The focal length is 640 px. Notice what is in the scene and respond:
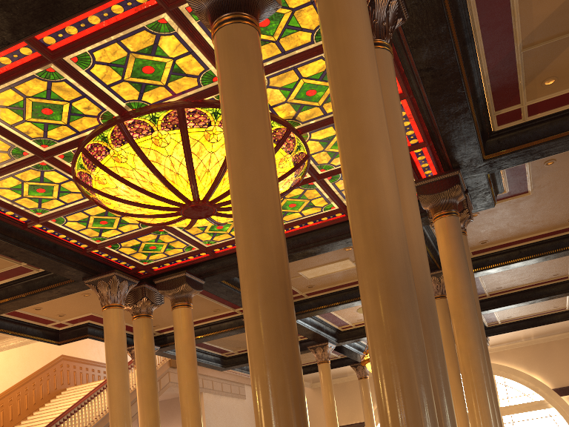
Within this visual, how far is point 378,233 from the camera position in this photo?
4061 mm

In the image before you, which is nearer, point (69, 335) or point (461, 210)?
point (461, 210)

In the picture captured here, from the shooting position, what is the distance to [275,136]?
784 centimetres

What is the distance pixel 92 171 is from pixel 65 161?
1.35 ft

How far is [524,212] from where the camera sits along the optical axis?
37.9ft

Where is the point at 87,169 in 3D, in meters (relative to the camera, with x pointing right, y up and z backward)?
(-2.33, 0.49, -7.96)

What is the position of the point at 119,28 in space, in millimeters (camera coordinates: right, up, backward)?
(-1473, 1580, -6196)

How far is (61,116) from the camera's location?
7.30 meters

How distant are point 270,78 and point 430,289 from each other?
334 cm

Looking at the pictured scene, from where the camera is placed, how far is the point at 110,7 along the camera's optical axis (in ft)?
19.8

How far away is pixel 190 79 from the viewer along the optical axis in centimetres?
703

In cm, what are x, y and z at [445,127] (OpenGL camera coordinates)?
(189, 99, -795)

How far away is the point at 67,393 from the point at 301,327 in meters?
9.07

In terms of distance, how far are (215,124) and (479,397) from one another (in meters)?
4.66

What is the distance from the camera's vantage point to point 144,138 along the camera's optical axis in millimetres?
7433

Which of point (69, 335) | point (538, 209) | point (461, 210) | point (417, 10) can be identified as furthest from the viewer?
point (69, 335)

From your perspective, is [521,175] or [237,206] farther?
[521,175]

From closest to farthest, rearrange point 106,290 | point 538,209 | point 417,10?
point 417,10 < point 106,290 < point 538,209

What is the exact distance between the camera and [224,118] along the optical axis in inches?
192

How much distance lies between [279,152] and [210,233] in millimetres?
2962

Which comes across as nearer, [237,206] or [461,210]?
[237,206]

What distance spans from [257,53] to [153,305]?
7.38 metres

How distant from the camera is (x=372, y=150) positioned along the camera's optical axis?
4294 millimetres
